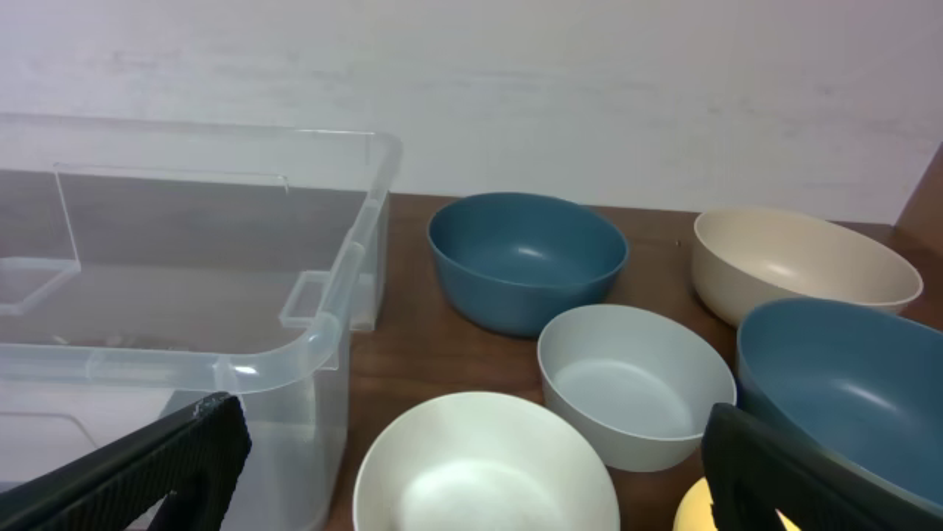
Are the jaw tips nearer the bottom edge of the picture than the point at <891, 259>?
Yes.
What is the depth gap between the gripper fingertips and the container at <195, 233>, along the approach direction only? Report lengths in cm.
Approximately 30.6cm.
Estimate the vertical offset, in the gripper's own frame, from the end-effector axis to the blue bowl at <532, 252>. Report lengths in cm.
The gripper should go 11.7cm down.
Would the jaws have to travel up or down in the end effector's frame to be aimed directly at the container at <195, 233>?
You'd move down.
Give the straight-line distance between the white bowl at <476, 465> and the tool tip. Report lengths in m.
Roughly 0.191m.
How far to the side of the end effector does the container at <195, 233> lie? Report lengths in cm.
Approximately 23.4cm to the left.
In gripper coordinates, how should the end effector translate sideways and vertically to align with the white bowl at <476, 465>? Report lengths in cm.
It's 0.5cm to the right and 14.4cm down.
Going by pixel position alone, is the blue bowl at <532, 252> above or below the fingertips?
The blue bowl at <532, 252> appears above the fingertips in the shot.
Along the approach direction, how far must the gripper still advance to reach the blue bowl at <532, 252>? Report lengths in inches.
Around 14.4in to go.
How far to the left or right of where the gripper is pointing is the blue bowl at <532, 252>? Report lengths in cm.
That's 6.2cm to the right.
